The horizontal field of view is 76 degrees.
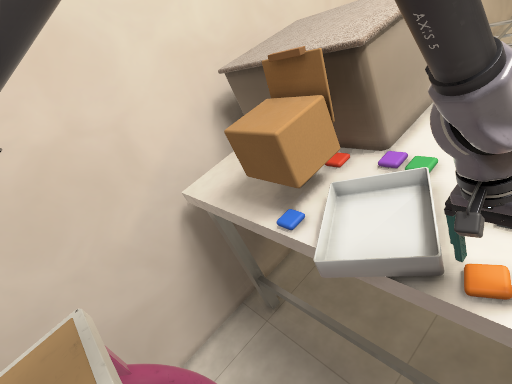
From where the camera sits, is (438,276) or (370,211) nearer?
(438,276)

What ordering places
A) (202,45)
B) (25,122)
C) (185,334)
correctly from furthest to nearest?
(185,334) → (202,45) → (25,122)

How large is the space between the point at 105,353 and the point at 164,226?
984 mm

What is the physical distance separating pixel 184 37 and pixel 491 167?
1.206m

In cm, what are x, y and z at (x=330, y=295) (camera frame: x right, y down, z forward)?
(34.7, 48.3, 151.8)

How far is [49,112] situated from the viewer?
1.047 metres

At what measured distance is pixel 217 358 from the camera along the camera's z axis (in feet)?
4.920

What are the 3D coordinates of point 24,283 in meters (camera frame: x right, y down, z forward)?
(-0.774, 0.306, 1.089)

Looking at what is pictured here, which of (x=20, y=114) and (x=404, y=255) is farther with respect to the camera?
(x=20, y=114)

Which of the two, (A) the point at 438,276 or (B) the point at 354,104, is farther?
(B) the point at 354,104

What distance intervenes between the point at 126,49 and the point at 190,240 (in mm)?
796

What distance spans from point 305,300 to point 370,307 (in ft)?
0.993

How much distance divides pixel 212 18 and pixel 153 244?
3.138 ft

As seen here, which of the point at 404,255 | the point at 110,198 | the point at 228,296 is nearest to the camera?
the point at 404,255

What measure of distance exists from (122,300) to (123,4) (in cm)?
110.0

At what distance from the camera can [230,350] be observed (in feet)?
4.938

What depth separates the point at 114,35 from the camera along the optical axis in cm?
112.1

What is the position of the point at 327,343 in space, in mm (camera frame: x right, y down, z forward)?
(294, 624, 1340)

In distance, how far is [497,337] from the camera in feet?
1.585

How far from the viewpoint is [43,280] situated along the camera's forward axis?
1122mm

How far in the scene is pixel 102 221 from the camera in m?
1.206

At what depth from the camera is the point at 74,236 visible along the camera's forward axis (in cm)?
115.7

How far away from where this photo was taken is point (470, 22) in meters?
0.262
